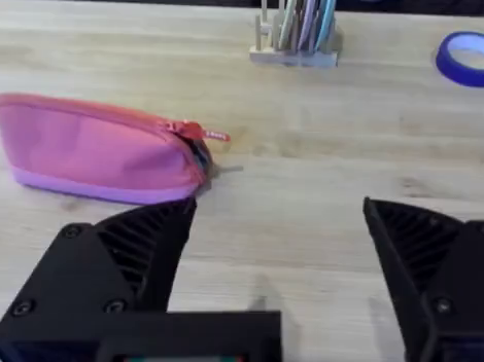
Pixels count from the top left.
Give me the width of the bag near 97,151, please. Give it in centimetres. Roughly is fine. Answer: 10
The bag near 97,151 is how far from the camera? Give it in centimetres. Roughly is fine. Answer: 38
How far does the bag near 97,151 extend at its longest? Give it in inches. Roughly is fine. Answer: 9
